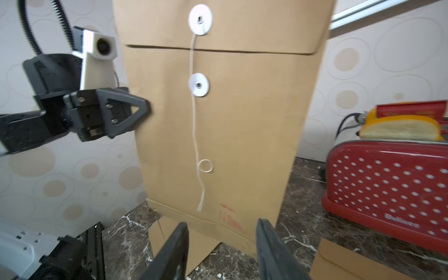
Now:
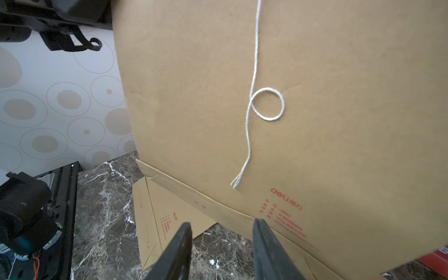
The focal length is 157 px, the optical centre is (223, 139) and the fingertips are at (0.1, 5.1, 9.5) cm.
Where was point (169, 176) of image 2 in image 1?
[167, 206]
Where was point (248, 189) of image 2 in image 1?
[210, 207]
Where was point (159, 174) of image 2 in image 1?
[161, 206]
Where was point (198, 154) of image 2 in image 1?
[181, 188]
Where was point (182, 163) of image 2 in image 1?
[174, 197]
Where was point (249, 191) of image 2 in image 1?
[211, 208]
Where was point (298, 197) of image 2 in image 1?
[232, 206]
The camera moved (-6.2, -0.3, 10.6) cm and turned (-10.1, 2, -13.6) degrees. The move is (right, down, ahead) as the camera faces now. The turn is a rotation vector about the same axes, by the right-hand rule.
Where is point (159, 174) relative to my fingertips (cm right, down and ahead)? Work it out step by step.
Same point in image 1: (161, 206)
Lens distortion: small, but non-square pixels can throw off triangulation
Depth ≈ 19.5 cm
Right of the camera ≈ -7.9 cm
Down from the camera ≈ 4.1 cm
From the fingertips = (right, down, depth) - fingertips = (-7.9, 4.1, 19.5) - (0.1, 5.1, 9.5) = (-8.0, -1.0, 10.0) cm
If I closed now, would that point be between the fingertips? no
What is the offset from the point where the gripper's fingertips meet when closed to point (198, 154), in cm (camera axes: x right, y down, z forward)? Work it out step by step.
Same point in image 1: (181, 188)
Lens distortion: small
Corrected for the turn = (181, 188) rotated by (10.1, -2, 13.6) degrees = (170, 148)
Disparity in x = 170 - 198 = -28 px
Pixels from centre = 170 - 223 = -53 px
Depth = (focal length × move right - pixels from centre × move ahead) / disparity = (157 × (-6.2) - (-53) × 10.6) / (-28) = (-973.4 - (-561.8)) / (-28) = -411.6 / (-28) = 14.7 cm
Right of the camera = (x - centre x) × depth / focal length = (198 - 223) × 14.7 / 157 = -2.3 cm
Down from the camera = (y - centre y) × depth / focal length = (154 - 139) × 14.7 / 157 = 1.4 cm
From the fingertips = (right, down, depth) - fingertips = (-2.3, 1.4, 14.7) - (0.1, 5.1, 9.5) = (-2.4, -3.7, 5.2) cm
If I closed now, would that point be between the fingertips? no
